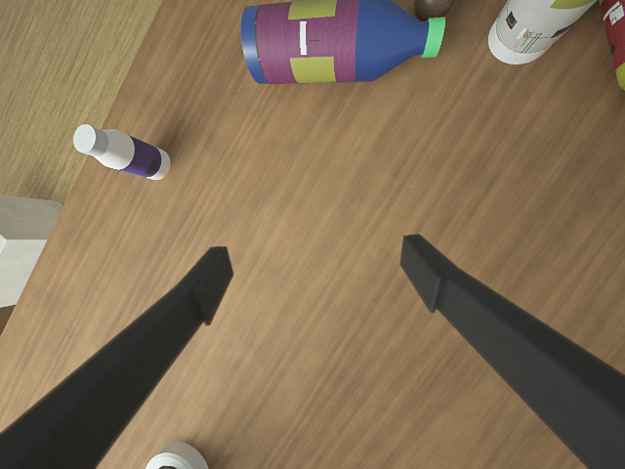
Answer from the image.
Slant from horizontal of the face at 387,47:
55 deg
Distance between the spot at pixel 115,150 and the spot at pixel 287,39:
22 cm
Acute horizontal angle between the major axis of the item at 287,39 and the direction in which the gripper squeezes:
10 deg
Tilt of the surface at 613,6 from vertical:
0 deg
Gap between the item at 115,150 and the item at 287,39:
16 cm
